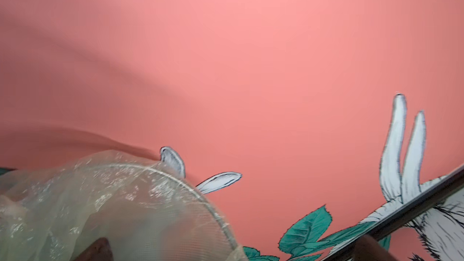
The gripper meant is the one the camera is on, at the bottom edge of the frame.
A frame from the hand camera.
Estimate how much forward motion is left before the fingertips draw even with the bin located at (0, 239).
About 2.4 inches.

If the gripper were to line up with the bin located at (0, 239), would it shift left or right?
Left, that's it.

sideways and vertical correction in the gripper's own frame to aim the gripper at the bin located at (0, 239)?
Go 6.6 inches left and 2.9 inches down.

